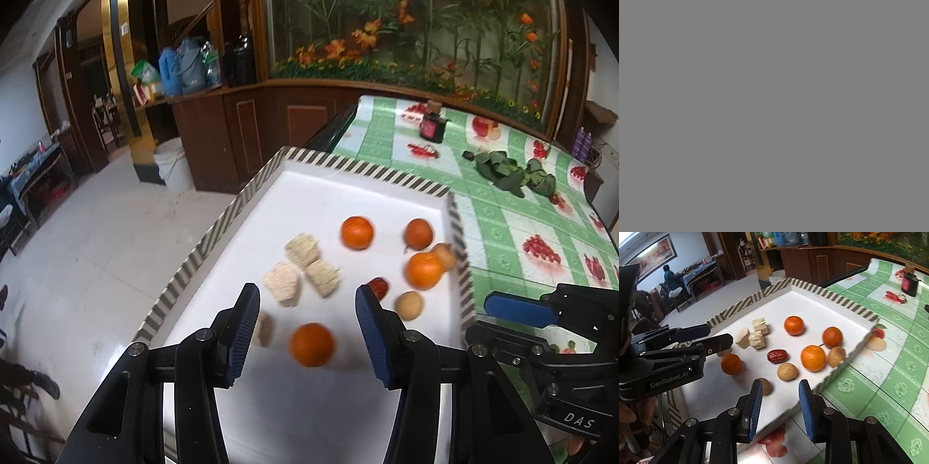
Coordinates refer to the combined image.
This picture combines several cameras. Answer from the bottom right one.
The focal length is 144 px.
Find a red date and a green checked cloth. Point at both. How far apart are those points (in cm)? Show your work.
Red date: at (777, 356), depth ≈ 19.6 cm
Green checked cloth: at (882, 392), depth ≈ 14.0 cm
Gap in the image plane ≈ 13.9 cm
Depth gap = 19.6 - 14.0 = 5.6 cm
Total distance = √(gap in the image plane² + depth gap²) = √(13.9² + 5.6²) = 15.0 cm
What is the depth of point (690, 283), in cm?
275.0
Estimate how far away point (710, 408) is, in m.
0.173
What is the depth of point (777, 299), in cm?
31.9
